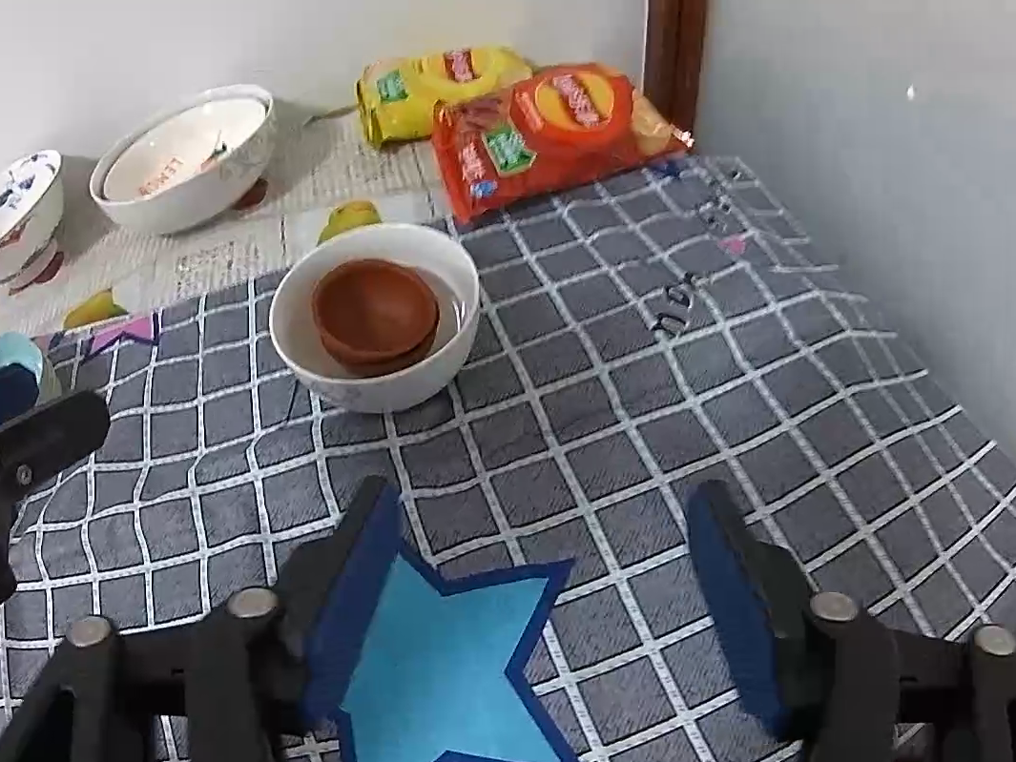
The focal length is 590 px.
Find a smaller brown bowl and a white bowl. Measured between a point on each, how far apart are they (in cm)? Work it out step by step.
Smaller brown bowl: pixel (375, 313), depth ≈ 33.4 cm
White bowl: pixel (448, 270), depth ≈ 35.0 cm
Gap across the image ≈ 4.9 cm
Depth gap = 35.0 - 33.4 = 1.6 cm
Straight-line distance = √(gap across the image² + depth gap²) = √(4.9² + 1.6²) = 5.2 cm
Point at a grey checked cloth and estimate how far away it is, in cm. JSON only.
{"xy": [666, 339], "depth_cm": 35.5}
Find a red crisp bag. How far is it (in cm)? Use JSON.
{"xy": [566, 128], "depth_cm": 43.9}
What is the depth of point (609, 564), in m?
0.276
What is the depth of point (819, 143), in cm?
49.2
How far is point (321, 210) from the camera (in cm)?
45.7
